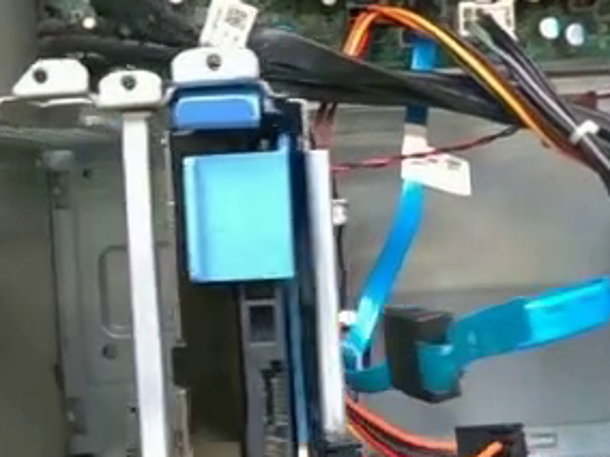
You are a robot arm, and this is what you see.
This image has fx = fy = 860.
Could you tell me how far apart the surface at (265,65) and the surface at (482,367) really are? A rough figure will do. 16 centimeters or so.
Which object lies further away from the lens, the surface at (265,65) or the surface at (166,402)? My answer is the surface at (265,65).
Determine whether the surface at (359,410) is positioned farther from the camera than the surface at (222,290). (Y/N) Y
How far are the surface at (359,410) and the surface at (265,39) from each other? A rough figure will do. They're about 11 centimeters apart.
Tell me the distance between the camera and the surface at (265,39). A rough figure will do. Around 24 centimeters.
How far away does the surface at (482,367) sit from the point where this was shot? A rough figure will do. Approximately 34 centimeters.
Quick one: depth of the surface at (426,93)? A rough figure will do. That's 26 centimeters.
